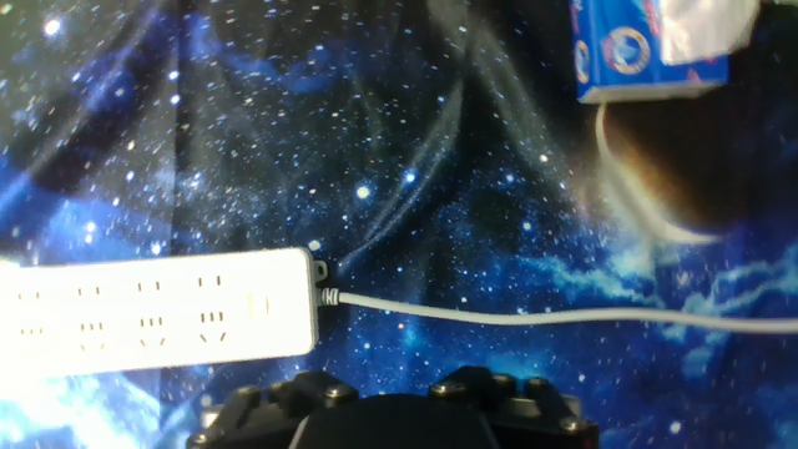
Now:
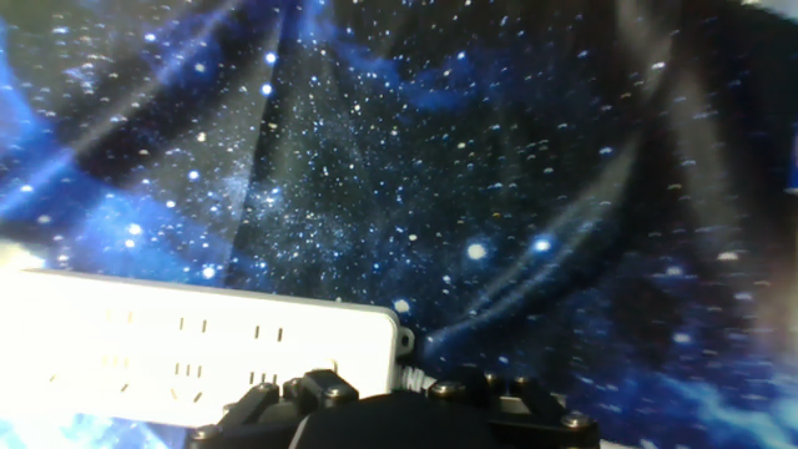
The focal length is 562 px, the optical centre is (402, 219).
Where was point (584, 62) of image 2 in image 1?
[409, 37]
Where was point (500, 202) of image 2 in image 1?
[373, 152]
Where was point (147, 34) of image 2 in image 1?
[73, 74]
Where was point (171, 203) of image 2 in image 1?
[116, 202]
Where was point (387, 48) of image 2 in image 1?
[262, 51]
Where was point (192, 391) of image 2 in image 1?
[157, 337]
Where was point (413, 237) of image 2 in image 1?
[313, 191]
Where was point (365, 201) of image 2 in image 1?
[270, 171]
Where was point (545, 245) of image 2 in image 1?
[412, 177]
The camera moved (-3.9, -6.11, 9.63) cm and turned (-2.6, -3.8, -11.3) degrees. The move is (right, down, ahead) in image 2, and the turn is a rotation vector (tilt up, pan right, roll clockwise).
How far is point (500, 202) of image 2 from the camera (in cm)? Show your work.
Same point in image 1: (373, 152)
Lens distortion: small
Corrected for the turn = (373, 152) rotated by (2.6, 3.8, 11.3) degrees = (426, 125)
Parallax in y = 125 - 202 = -77 px
Pixels from centre = 125 - 219 = -94 px
Depth = (focal length · move down - pixels from centre · move ahead) / parallax = (562 · (-6.11) - (-94) · 9.63) / (-77) = (-3433.82 - (-905.22)) / (-77) = -2528.6 / (-77) = 32.8 cm
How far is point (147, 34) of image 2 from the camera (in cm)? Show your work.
Same point in image 1: (73, 74)
Lens distortion: small
Corrected for the turn = (73, 74) rotated by (2.6, 3.8, 11.3) degrees = (153, -5)
Parallax in y = -5 - 34 = -39 px
Pixels from centre = -5 - 219 = -224 px
Depth = (focal length · move down - pixels from centre · move ahead) / parallax = (562 · (-6.11) - (-224) · 9.63) / (-39) = (-3433.82 - (-2157.12)) / (-39) = -1276.7 / (-39) = 32.7 cm
